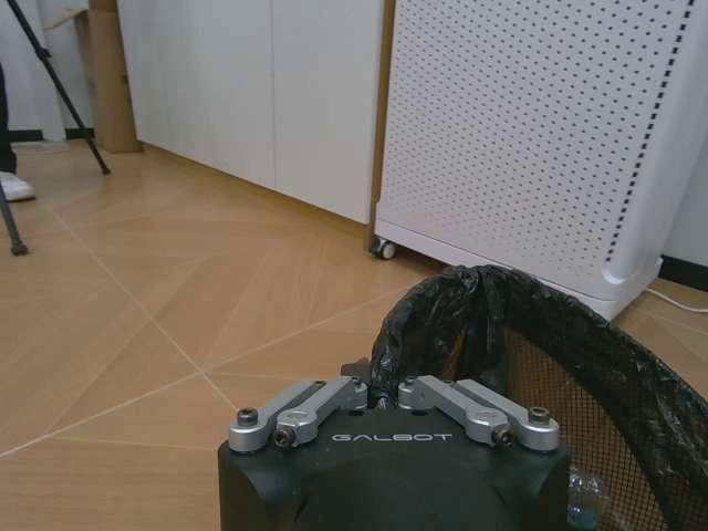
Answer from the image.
The spot at x=381, y=267 vs the appliance at x=541, y=132: is the first one nearer the camera?
Answer: no
Can you tell how far the spot at x=141, y=372 is from the camera? (Unit: centimeters)
Answer: The camera is 64cm from the spot at x=141, y=372.
What is the direct line distance between the appliance at x=541, y=132 and the spot at x=141, y=372? (Unit: centimeters)
Answer: They're about 74cm apart.
What's the distance to the spot at x=204, y=145 from the camera position? (Unit: centimeters)
Answer: It's about 156cm away.
Please report the distance between the lens and the spot at x=116, y=253. (Unit: centimeters)
Answer: About 102cm from the camera.
The spot at x=166, y=503 vs the spot at x=653, y=79: is the first one farther from the camera?
Answer: no
Need depth of the spot at x=511, y=81 from the camera. (Unit: centimeters)
Answer: Looks like 73cm.
